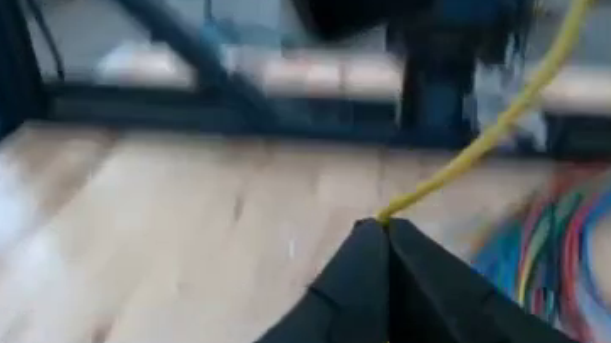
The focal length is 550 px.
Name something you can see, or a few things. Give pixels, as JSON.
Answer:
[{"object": "free yellow cord", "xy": [520, 103]}]

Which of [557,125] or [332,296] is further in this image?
[557,125]

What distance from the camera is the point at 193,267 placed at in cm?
34.3

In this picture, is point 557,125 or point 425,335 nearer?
point 425,335

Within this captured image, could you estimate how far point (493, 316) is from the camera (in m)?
0.066

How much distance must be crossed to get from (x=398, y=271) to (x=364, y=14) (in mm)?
54

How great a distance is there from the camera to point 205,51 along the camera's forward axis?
1.405 ft

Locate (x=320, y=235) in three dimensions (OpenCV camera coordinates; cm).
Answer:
(1.1, 4.2, 36.0)

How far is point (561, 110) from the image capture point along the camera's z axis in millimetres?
435

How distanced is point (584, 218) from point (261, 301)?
210 mm

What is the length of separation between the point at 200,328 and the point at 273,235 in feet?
0.268

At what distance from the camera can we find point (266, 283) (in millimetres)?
329

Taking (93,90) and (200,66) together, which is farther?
(93,90)

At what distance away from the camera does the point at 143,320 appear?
0.310 meters

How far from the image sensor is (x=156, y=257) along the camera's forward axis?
352 millimetres

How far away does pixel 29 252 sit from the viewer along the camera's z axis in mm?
361

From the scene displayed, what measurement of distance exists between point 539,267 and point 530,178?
105 mm

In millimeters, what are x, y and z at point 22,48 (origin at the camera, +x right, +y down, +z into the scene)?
(-236, -104, 465)
